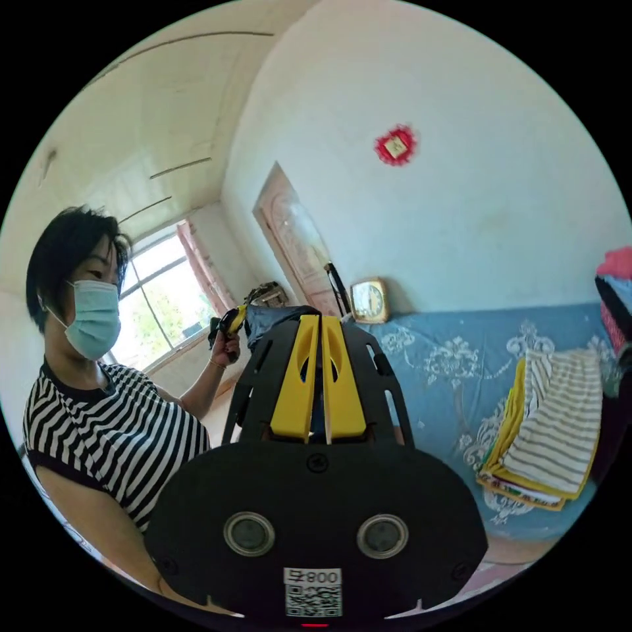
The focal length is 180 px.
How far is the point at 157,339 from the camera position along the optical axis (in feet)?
9.494

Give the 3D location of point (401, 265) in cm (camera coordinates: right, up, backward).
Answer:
(64.0, 42.7, -131.0)

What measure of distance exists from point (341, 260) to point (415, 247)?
0.796 meters

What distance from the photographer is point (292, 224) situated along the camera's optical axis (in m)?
2.189

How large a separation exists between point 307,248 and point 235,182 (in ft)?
6.579

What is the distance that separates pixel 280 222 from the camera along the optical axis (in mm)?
2359

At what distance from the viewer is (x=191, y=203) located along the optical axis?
2.821m

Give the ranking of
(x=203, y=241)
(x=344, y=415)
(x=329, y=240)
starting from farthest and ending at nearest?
1. (x=203, y=241)
2. (x=329, y=240)
3. (x=344, y=415)

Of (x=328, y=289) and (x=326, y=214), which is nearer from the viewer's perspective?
(x=326, y=214)

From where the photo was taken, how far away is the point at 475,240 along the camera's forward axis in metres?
0.807

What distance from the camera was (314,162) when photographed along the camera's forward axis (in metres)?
1.315

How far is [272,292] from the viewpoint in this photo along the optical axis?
118.48 inches

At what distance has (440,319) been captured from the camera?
1.130 m

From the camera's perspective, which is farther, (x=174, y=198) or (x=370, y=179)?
(x=174, y=198)

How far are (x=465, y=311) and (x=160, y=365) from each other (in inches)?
177.11

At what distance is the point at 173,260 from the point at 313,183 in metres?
3.450

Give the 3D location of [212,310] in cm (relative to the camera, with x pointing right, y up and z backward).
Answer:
(-220.3, 21.4, -344.4)

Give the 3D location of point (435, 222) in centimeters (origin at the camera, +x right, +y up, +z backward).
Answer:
(74.5, 63.1, -94.6)

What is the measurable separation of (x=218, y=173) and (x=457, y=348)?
4212 mm

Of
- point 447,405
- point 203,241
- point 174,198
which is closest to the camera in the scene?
point 447,405

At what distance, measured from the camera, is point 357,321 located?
1.760 m

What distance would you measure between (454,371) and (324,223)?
164.4cm

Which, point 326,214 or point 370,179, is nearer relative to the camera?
point 370,179
